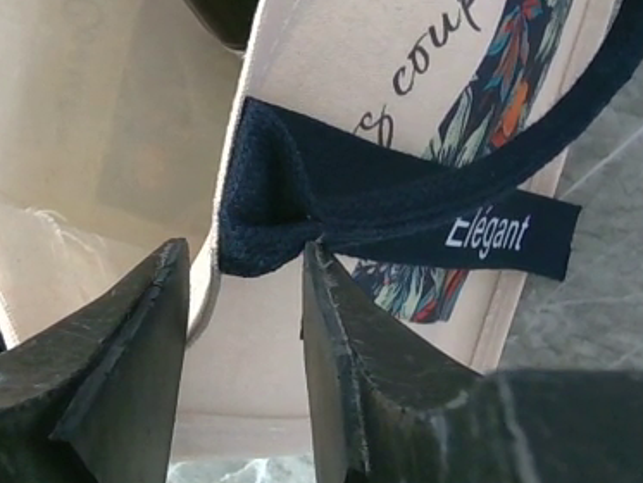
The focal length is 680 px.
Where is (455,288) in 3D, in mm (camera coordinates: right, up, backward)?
(58, -20, -304)

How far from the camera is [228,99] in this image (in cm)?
34.8

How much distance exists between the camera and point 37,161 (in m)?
0.26

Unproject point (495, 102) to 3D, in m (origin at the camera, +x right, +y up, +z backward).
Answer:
(0.057, 0.046, -0.224)

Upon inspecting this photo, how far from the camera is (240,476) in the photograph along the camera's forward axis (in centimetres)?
40.6

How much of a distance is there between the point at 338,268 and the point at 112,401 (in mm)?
56

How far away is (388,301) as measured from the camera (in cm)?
24.2

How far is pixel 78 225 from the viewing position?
0.916ft

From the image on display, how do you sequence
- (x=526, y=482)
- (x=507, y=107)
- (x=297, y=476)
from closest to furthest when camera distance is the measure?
1. (x=526, y=482)
2. (x=507, y=107)
3. (x=297, y=476)

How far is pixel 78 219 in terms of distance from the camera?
0.28 meters

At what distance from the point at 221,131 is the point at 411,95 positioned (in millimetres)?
182

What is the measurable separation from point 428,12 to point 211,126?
0.19 m

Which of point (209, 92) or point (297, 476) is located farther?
point (297, 476)

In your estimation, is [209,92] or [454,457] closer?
[454,457]

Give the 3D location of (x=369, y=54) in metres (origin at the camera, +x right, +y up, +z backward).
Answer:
(0.012, 0.047, -0.166)

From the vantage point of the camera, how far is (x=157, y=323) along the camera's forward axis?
103 mm

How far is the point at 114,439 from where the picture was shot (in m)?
0.08

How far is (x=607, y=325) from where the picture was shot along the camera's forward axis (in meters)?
0.33

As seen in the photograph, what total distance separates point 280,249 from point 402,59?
65mm

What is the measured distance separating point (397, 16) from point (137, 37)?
169 millimetres

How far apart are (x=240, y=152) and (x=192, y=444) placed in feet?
0.31

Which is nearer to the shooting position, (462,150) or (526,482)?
(526,482)

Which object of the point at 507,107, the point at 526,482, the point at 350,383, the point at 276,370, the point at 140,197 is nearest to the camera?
the point at 526,482
